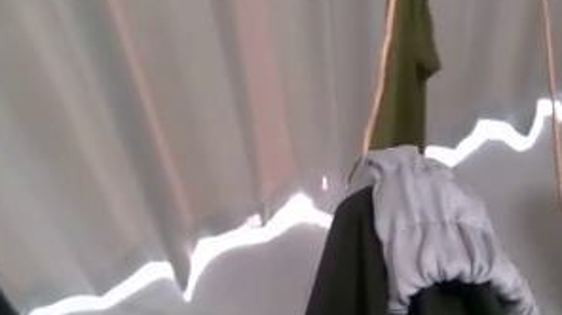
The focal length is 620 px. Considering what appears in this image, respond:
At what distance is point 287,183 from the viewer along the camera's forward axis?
153.2cm

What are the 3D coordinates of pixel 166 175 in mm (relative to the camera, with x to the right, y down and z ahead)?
(-246, 43, 1378)

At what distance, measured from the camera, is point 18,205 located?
126.2cm

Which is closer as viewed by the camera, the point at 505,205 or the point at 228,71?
the point at 228,71

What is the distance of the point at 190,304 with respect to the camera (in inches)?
56.54

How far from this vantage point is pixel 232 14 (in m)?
1.188

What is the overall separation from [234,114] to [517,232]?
735 millimetres

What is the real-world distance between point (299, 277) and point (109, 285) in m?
0.453

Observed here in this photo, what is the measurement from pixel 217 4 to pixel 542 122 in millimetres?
1039

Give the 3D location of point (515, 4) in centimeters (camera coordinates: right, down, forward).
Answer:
(55.6, -35.9, 146.1)

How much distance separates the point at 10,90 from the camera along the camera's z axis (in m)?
1.109

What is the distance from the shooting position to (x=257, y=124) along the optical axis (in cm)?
138.5

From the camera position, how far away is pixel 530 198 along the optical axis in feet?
5.052

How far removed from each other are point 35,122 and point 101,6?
9.83 inches

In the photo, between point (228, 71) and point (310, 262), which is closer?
point (228, 71)

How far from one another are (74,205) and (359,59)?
0.675 meters

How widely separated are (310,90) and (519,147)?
26.94 inches

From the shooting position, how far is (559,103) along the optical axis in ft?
5.756

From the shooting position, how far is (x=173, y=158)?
1354 millimetres

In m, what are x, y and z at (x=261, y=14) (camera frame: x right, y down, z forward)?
(-0.034, -0.268, 1.216)
